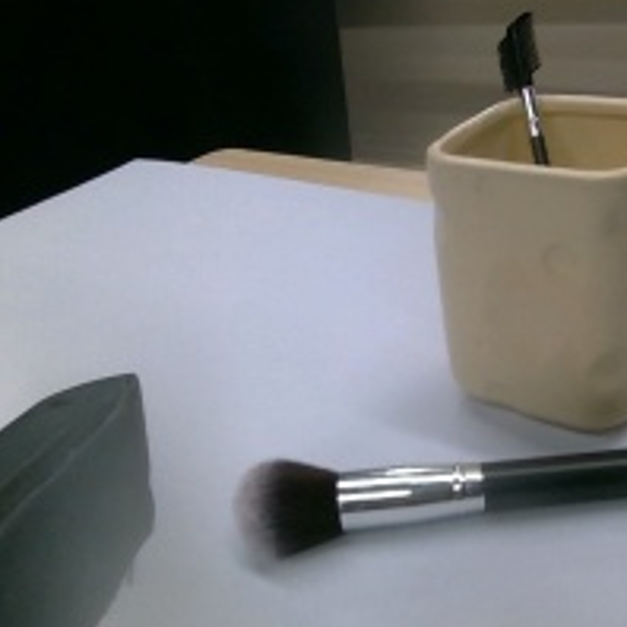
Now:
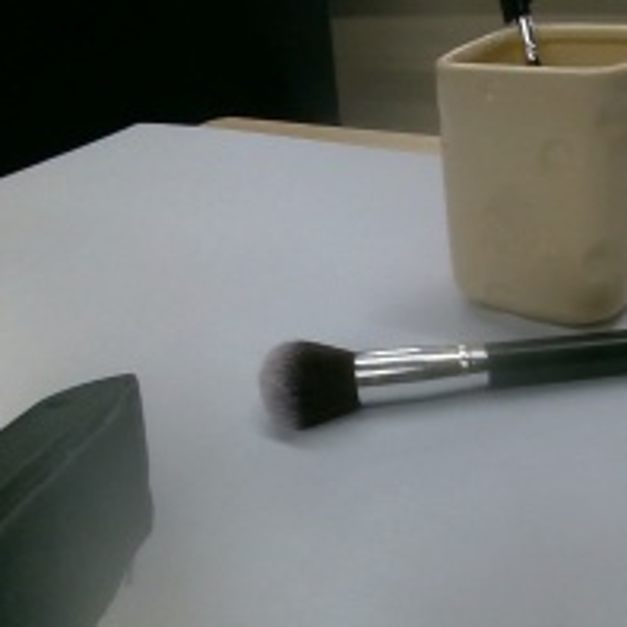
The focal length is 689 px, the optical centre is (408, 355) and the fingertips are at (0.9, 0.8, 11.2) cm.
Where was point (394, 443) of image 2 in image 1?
[380, 576]
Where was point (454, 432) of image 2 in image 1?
[446, 567]
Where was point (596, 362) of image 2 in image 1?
[604, 484]
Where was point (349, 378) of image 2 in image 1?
[332, 504]
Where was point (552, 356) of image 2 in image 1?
[554, 478]
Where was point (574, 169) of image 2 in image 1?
[581, 276]
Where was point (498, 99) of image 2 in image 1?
[496, 200]
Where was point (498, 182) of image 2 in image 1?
[497, 283]
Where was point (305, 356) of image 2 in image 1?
[283, 483]
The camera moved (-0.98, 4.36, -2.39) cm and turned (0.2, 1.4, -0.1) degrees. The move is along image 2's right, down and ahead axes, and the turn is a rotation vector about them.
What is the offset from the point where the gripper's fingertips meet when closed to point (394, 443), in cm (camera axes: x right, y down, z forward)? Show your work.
Same point in image 1: (380, 576)
Lens distortion: small
Without the rotation = (380, 576) rotated by (-0.2, -1.4, 0.1) degrees = (363, 579)
Parallax in y = 579 - 443 = 136 px
Pixels from centre = 579 - 355 = 224 px
Depth = (focal length * move down - pixels from centre * move ahead) / parallax = (689 * 4.36 - 224 * (-2.39)) / 136 = (3004.04 - (-535.36)) / 136 = 3539.4 / 136 = 26.0 cm
Right of the camera = (x - centre x) * depth / focal length = (394 - 408) * 26.0 / 689 = -0.5 cm
Down from the camera = (y - centre y) * depth / focal length = (443 - 355) * 26.0 / 689 = 3.3 cm
From the fingertips = (right, down, depth) - fingertips = (-0.5, 3.3, 26.0) - (0.9, 0.8, 11.2) = (-1.4, 2.5, 14.8) cm
Would closing now pinch that exact spot? no
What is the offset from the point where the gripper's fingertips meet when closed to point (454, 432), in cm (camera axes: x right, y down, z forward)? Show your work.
Same point in image 1: (446, 567)
Lens distortion: small
Without the rotation = (446, 567) rotated by (-0.2, -1.4, 0.1) degrees = (429, 569)
Parallax in y = 569 - 432 = 137 px
Pixels from centre = 569 - 355 = 214 px
Depth = (focal length * move down - pixels from centre * move ahead) / parallax = (689 * 4.36 - 214 * (-2.39)) / 137 = (3004.04 - (-511.46)) / 137 = 3515.5 / 137 = 25.7 cm
Right of the camera = (x - centre x) * depth / focal length = (454 - 408) * 25.7 / 689 = 1.7 cm
Down from the camera = (y - centre y) * depth / focal length = (432 - 355) * 25.7 / 689 = 2.9 cm
From the fingertips = (right, down, depth) - fingertips = (1.7, 2.9, 25.7) - (0.9, 0.8, 11.2) = (0.8, 2.1, 14.5) cm
Would closing now pinch that exact spot? no
